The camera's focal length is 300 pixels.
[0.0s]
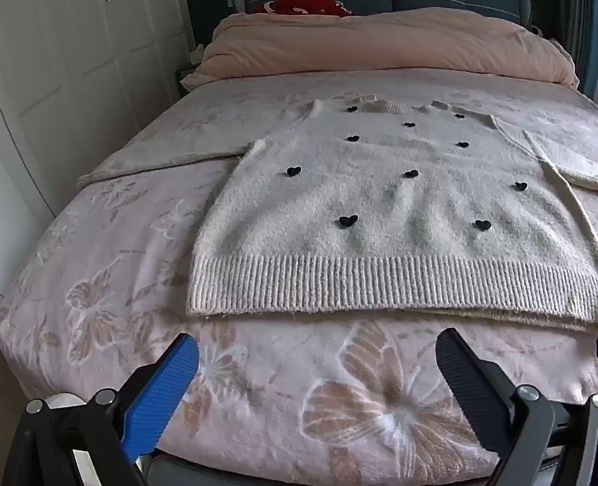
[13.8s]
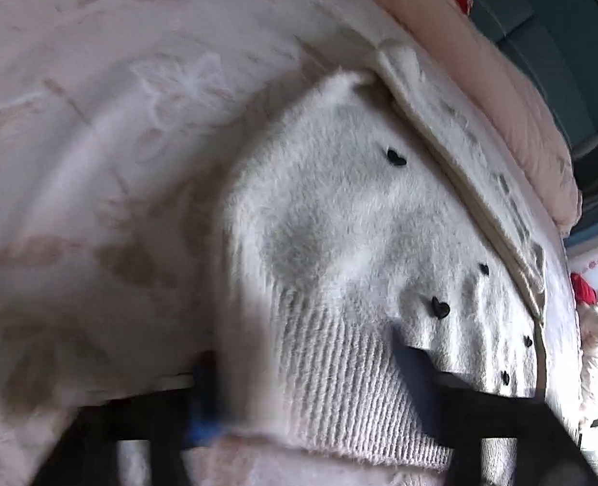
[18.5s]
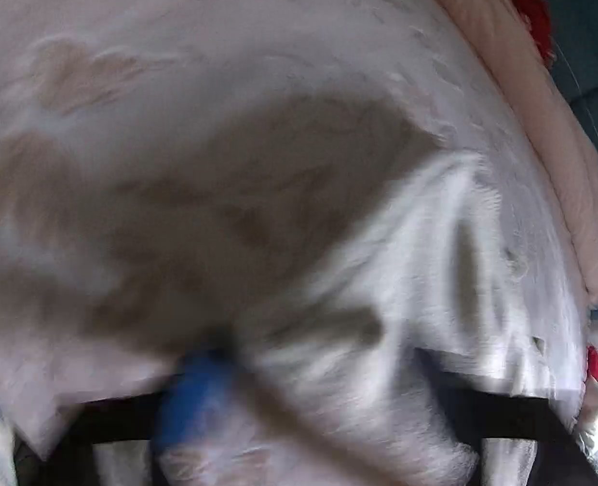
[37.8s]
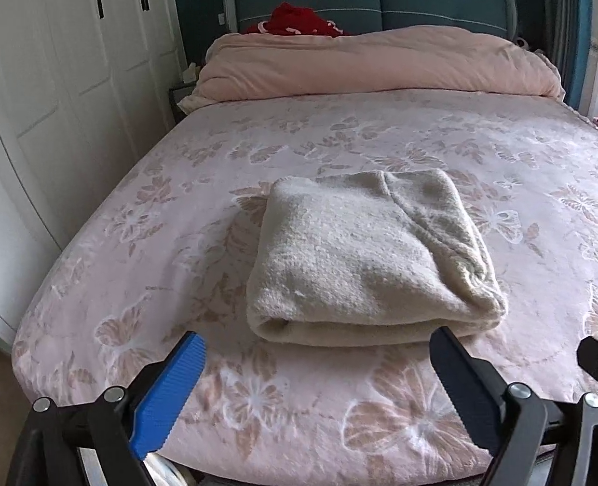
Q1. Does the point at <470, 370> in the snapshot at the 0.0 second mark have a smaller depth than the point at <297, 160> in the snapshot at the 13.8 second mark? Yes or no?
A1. yes

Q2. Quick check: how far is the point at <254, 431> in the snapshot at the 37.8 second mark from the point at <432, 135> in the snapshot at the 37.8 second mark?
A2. 691mm

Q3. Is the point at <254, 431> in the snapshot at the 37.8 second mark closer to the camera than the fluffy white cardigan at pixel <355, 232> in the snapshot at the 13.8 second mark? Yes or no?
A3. no

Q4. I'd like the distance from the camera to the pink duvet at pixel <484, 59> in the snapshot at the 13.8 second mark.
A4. 665mm

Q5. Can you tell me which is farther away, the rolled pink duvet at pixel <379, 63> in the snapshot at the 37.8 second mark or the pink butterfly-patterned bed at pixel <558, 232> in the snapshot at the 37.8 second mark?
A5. the rolled pink duvet

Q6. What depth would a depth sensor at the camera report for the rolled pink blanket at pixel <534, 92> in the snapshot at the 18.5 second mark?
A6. 586mm

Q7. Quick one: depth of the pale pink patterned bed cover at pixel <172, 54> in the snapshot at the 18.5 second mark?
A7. 136mm

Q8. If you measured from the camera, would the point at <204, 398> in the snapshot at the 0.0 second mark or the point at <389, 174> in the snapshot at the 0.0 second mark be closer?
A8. the point at <204, 398> in the snapshot at the 0.0 second mark

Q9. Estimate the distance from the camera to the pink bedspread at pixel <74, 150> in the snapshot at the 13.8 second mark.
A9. 106mm

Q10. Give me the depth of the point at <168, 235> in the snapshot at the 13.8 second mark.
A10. 121mm

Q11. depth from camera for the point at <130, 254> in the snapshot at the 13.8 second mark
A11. 109mm

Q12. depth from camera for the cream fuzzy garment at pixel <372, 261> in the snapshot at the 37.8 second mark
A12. 281mm

